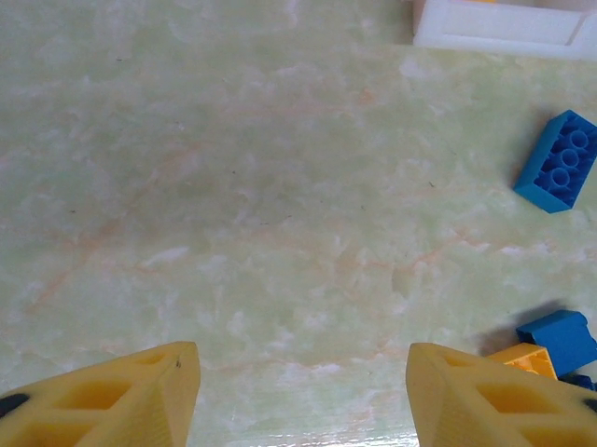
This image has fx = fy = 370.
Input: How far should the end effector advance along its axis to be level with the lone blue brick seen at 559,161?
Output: 17.0 centimeters
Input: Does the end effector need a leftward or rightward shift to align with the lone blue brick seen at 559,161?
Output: right
